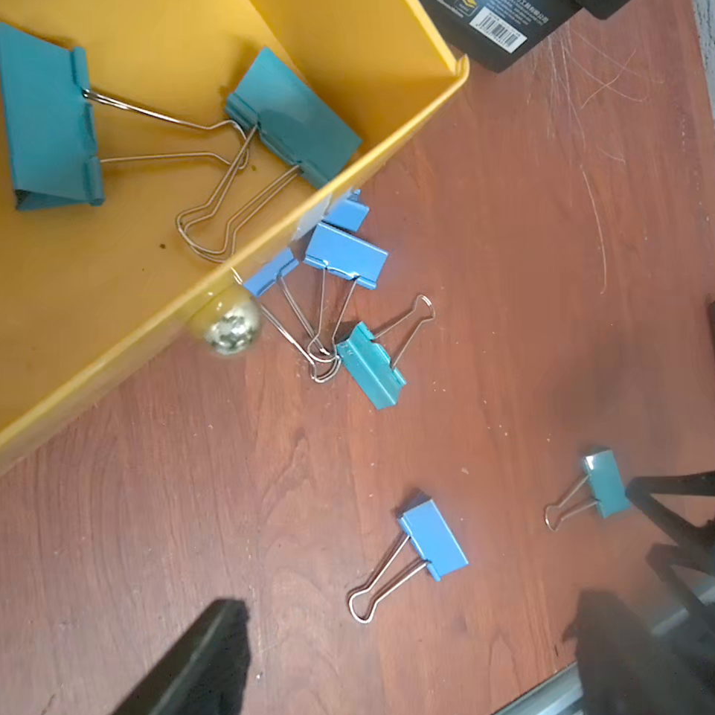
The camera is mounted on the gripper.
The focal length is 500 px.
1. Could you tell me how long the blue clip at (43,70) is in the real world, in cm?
I make the blue clip at (43,70) about 5.4 centimetres.
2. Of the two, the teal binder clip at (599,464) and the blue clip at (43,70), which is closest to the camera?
The blue clip is nearer.
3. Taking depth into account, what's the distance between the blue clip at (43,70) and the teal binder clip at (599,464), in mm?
Around 432 millimetres.
